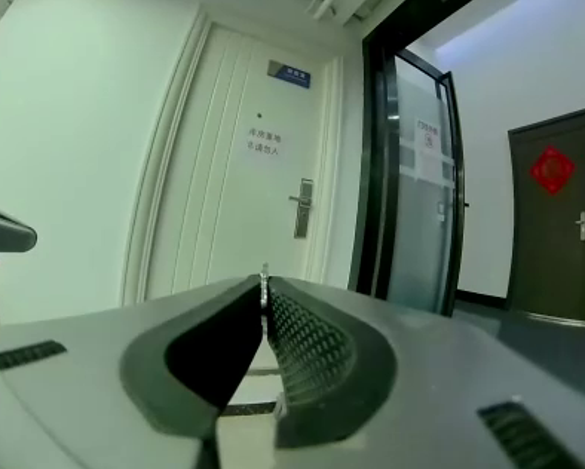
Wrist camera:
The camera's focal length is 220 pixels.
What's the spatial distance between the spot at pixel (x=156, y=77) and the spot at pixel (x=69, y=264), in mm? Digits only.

1038

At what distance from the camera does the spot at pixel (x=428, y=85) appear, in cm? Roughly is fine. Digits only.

139

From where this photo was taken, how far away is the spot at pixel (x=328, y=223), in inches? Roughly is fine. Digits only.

51

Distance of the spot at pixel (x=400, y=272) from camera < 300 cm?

yes

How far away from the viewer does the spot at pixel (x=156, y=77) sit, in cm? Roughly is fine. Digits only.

82

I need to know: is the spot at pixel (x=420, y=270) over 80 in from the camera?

no

